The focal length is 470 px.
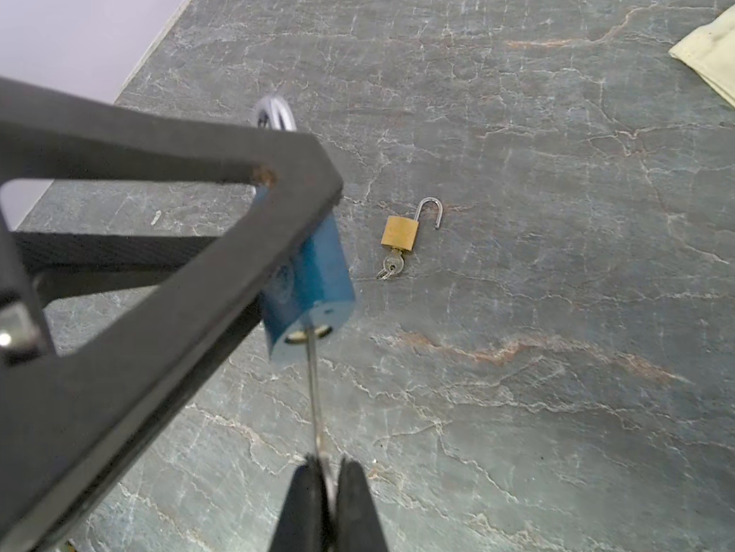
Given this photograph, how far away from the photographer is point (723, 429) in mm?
298

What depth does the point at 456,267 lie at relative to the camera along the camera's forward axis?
1.195 ft

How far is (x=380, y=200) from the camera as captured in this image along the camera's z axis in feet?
1.31

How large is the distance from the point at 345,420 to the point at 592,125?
0.28 metres

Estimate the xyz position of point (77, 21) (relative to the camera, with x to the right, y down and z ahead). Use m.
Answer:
(-0.335, -0.275, 0.489)

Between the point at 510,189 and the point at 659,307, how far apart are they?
121mm

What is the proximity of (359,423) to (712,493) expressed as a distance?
198 mm

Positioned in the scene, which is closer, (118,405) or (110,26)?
(118,405)

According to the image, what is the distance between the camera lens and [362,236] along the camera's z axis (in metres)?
0.39

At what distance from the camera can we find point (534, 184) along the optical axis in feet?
1.22

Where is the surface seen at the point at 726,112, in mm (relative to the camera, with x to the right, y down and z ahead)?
(258, -114, 360)

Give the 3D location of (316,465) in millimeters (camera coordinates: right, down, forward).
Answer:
(-10, 34, 96)

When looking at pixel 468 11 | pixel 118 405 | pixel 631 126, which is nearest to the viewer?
pixel 118 405

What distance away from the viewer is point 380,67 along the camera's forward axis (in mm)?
450

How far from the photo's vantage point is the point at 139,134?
3.12 inches

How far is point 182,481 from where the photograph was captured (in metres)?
0.35

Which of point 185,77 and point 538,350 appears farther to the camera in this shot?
point 185,77

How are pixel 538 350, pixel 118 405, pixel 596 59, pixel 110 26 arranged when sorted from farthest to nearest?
pixel 110 26 > pixel 596 59 > pixel 538 350 > pixel 118 405

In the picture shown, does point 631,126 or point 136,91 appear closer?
point 631,126

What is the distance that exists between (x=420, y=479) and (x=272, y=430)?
10.8 cm

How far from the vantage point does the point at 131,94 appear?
0.53m

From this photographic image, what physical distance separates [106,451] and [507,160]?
37.1cm

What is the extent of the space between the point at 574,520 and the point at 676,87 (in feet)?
0.99
